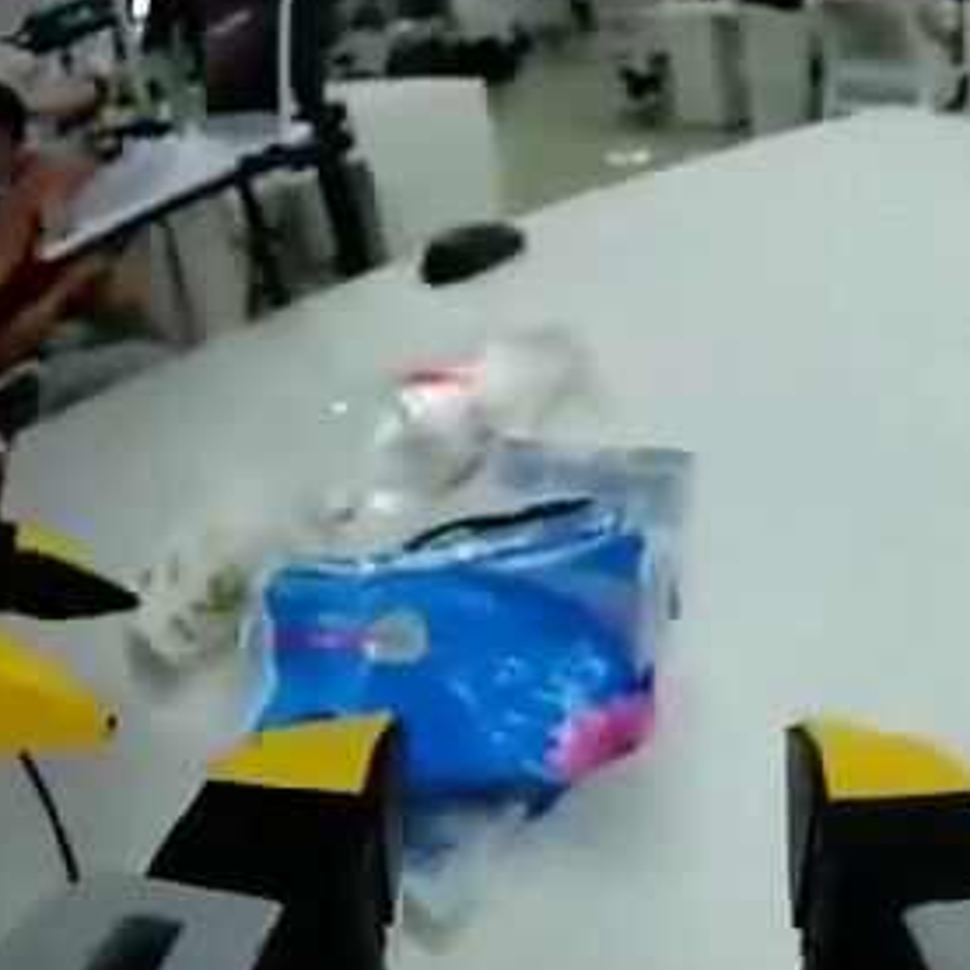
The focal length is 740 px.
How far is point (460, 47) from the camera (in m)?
4.653
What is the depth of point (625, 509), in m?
0.313
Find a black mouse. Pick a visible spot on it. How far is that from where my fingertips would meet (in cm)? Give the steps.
Where the fingertips would meet: at (642, 678), depth ≈ 12.8 cm
Black mouse: at (467, 250), depth ≈ 61.8 cm
Forward = object depth - fingertip depth = 61.8 - 12.8 = 49.0 cm
Right of the fingertips ≈ -10.8 cm
Down from the fingertips ≈ -16.2 cm
Straight-line distance = sqrt(forward^2 + right^2 + down^2) = sqrt(49.0^2 + (-10.8)^2 + (-16.2)^2) = 52.7 cm
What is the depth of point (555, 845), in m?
0.199
